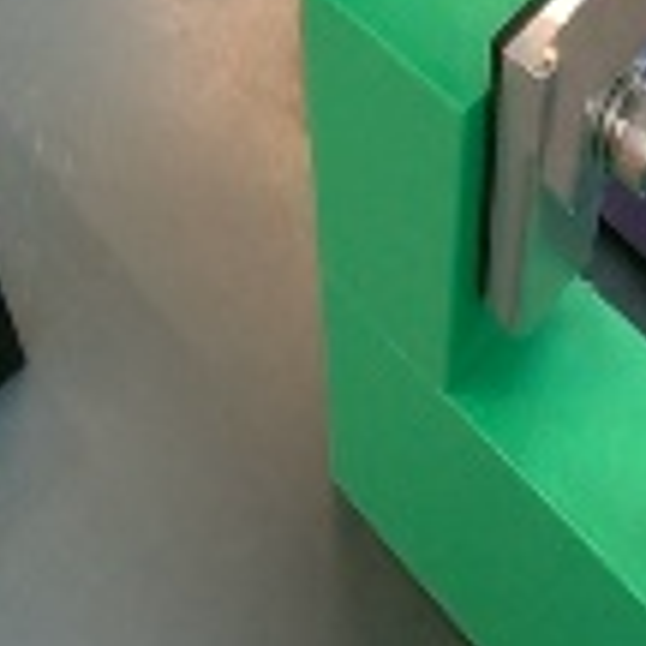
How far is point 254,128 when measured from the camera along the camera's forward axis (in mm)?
250

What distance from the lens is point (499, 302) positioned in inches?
5.53

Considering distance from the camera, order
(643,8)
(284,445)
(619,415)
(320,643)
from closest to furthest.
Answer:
1. (643,8)
2. (619,415)
3. (320,643)
4. (284,445)

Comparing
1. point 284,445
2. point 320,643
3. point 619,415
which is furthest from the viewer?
point 284,445

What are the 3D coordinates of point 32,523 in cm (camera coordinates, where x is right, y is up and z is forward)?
(-6.1, -3.2, 20.1)

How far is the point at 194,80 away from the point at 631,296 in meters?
0.123

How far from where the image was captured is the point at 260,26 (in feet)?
0.875

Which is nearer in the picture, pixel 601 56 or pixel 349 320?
pixel 601 56

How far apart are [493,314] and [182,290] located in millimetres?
103

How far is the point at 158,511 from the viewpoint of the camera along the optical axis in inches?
7.93

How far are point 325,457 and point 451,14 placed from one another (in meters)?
0.097

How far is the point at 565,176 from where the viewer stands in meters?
0.120

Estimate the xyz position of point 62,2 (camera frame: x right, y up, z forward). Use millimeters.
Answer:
(-73, 68, 273)

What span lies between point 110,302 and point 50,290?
0.015m

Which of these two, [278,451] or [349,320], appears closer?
[349,320]

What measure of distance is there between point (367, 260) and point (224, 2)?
5.44 inches

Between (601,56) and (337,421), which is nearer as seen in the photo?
(601,56)

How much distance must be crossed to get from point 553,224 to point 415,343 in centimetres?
3.0

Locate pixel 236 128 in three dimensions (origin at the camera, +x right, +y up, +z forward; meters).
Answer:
(-0.022, 0.038, 0.250)

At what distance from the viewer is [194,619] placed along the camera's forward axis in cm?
19.0

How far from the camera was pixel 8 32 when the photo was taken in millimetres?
267

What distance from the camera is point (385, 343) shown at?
0.527 feet

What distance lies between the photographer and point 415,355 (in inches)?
6.07
